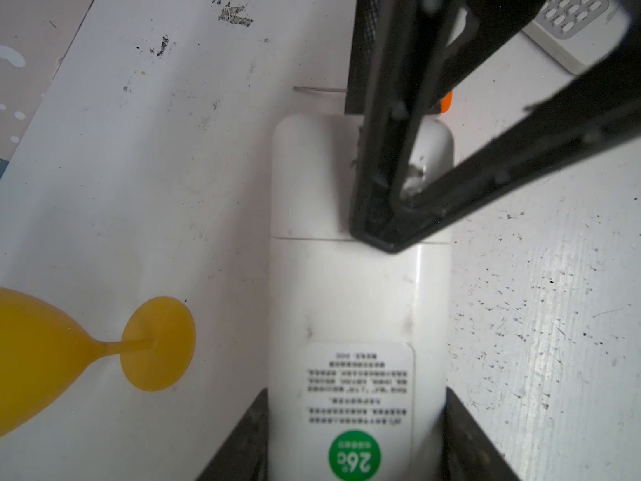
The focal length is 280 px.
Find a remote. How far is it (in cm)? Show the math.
Location: (346, 295)
Endpoints: (269, 304), (448, 307)
Span in the image = sqrt((448 - 269)^2 + (307 - 304)^2) = 179 px
Physical span: about 5.2 cm
Depth = focal length * physical span / span in the image = 280 * 5.2 / 179 = 8.1 cm
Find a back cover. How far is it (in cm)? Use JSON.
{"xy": [315, 172], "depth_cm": 7.9}
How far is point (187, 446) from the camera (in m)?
0.23
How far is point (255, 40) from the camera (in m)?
0.30
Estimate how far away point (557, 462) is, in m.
0.18
